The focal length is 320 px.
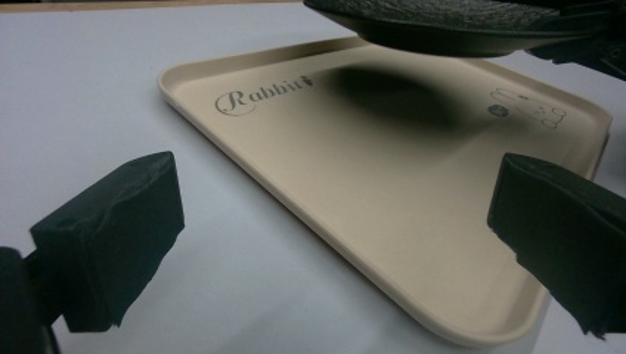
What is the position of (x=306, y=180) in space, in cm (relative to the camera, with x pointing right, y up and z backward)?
(-0.4, -0.2, -19.1)

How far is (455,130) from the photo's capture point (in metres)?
0.270

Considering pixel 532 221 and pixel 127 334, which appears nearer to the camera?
pixel 532 221

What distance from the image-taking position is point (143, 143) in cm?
19.7

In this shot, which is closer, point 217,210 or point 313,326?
point 313,326

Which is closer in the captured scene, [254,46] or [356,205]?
[356,205]

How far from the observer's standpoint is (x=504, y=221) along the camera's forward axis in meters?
0.080

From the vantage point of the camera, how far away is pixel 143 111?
224mm

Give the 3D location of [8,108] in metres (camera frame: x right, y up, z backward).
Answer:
(-0.189, 0.043, -0.198)

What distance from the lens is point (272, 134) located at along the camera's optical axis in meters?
0.221

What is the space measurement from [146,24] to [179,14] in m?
0.057

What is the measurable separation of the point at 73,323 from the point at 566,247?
96 millimetres

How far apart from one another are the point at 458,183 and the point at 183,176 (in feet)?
0.571

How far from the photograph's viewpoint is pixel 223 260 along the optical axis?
5.70 inches

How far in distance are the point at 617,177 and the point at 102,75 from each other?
422 millimetres

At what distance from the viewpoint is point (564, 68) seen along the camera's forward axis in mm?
485

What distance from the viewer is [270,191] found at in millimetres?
174

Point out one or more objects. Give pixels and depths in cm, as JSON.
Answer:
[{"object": "tray", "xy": [355, 192], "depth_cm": 19.1}, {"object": "plate", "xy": [458, 28], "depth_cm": 18.9}]
